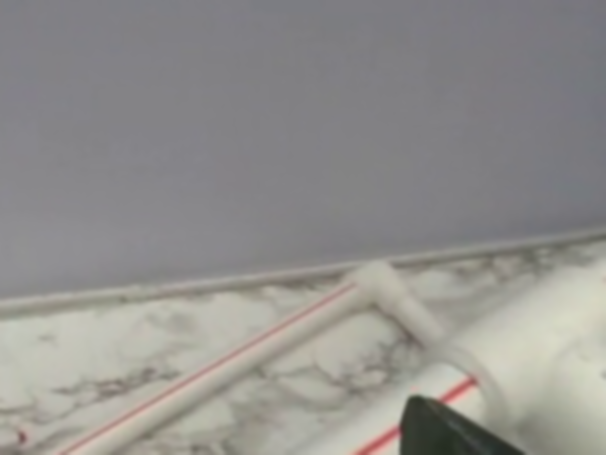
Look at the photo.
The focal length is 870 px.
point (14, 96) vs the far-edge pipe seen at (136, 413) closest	point (14, 96)
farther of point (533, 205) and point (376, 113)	point (533, 205)
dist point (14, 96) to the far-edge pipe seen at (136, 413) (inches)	10
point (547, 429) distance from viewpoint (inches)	10
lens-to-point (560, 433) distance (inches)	10
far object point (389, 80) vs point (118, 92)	point (389, 80)
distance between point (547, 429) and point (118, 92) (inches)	16
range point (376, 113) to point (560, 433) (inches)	18
